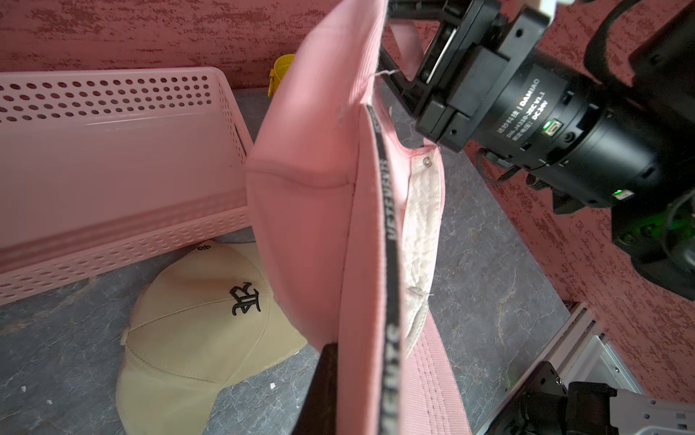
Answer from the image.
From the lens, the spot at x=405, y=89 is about 16 centimetres away.
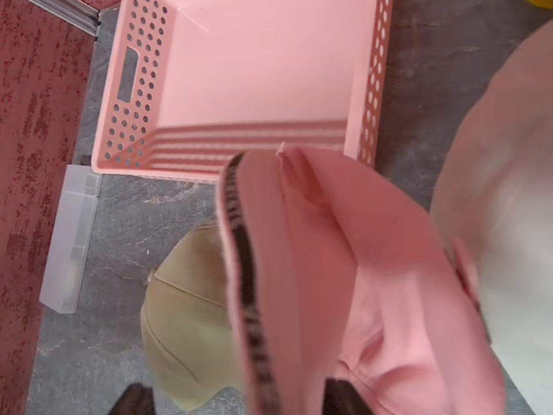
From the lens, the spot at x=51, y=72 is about 67 centimetres away.
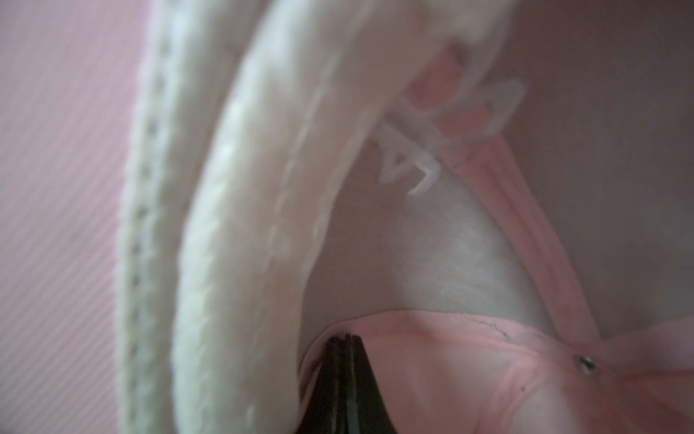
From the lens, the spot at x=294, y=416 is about 7 centimetres away.
